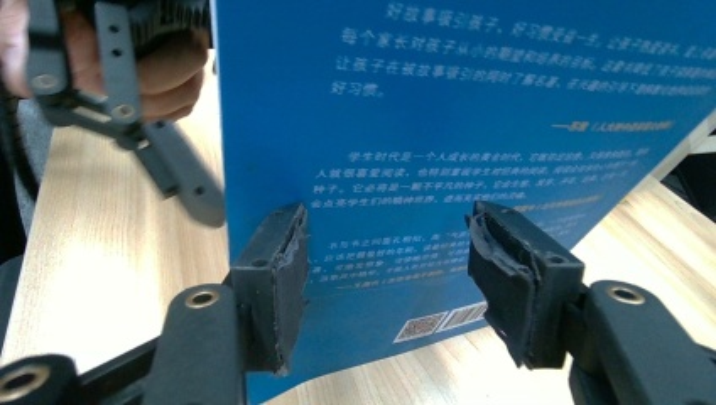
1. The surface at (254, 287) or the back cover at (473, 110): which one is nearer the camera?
surface at (254, 287)
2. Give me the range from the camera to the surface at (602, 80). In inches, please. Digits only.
4.5
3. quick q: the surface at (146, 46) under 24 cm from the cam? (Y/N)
Y
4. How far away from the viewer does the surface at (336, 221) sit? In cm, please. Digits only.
12.3
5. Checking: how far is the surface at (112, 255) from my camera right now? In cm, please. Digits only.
22.7
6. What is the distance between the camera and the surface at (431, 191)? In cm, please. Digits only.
12.8
